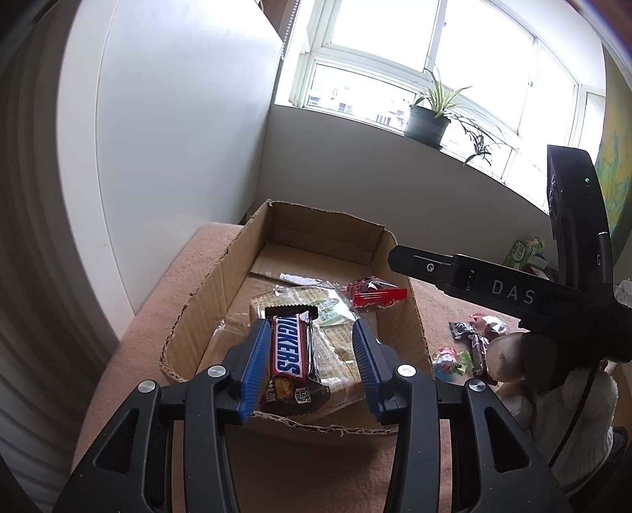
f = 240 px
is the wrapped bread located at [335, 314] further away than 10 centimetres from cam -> Yes
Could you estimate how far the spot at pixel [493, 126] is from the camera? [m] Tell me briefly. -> The z-distance from the camera to the spot at pixel [493, 126] is 1.133 metres.
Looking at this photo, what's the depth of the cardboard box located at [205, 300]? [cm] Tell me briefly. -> In camera coordinates, the cardboard box located at [205, 300] has a depth of 16.4 centimetres.
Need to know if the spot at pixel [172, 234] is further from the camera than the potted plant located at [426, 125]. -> No
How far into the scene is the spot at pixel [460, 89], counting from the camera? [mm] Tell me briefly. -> The distance from the camera to the spot at pixel [460, 89] is 506 millimetres.
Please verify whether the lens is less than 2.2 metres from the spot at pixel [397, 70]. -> Yes
